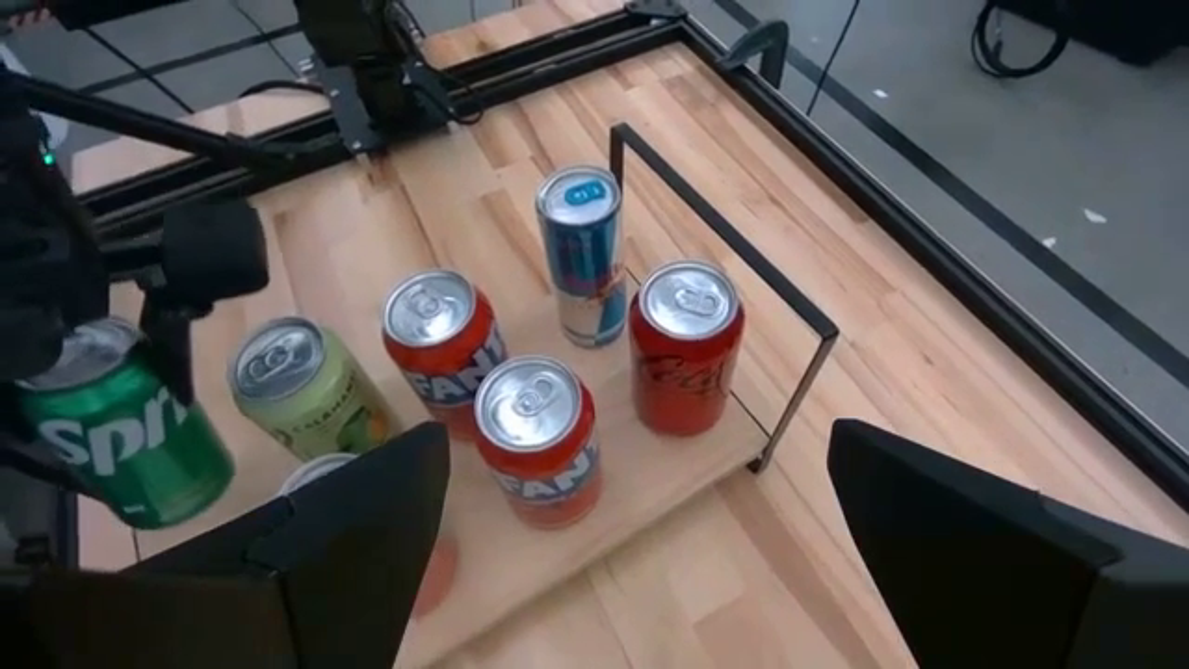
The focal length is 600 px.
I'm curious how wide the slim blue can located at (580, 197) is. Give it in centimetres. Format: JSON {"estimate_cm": 4.7}
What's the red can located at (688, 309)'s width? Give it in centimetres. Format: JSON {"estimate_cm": 6.1}
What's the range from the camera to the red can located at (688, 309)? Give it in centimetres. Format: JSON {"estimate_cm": 33.0}
